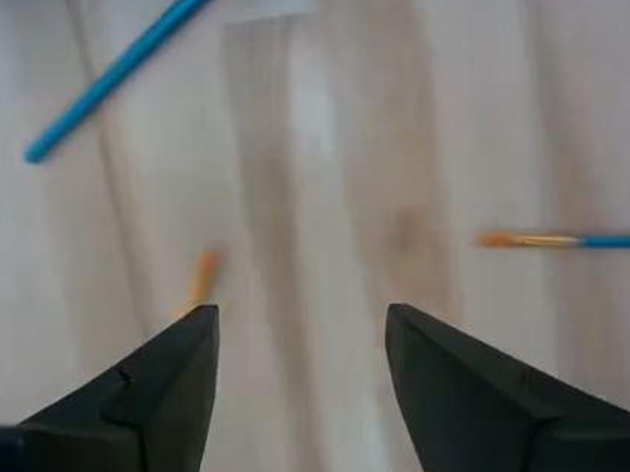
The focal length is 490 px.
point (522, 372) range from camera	8 centimeters
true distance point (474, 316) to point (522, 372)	16 centimeters
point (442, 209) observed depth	22 centimeters
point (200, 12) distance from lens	20 centimeters
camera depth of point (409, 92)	22 centimeters
